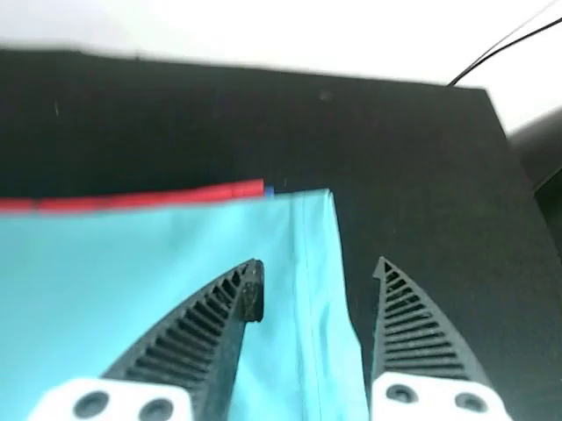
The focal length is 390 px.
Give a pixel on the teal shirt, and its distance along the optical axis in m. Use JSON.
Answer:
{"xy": [132, 263], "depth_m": 0.246}

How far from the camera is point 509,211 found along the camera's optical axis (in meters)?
0.37

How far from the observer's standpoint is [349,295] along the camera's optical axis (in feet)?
0.94

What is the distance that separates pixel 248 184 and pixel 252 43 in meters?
0.14

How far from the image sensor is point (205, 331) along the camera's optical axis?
0.10m

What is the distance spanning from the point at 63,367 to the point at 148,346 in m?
0.17

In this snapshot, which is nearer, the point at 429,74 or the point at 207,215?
the point at 207,215

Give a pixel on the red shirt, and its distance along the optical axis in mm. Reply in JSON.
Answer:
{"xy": [132, 200], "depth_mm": 263}

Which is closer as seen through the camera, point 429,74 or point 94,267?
point 94,267

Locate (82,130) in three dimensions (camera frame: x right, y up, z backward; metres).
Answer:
(-0.144, 0.054, -0.269)

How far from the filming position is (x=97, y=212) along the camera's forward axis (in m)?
0.25

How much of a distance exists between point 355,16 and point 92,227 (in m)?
0.28

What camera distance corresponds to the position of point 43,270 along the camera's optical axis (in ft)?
0.75

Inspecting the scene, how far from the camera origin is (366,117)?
1.179ft

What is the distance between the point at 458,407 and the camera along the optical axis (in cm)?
7.4

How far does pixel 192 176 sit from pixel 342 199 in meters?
0.12

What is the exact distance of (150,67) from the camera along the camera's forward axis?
0.30 metres

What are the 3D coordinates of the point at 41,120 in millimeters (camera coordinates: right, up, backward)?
(-167, 60, -262)
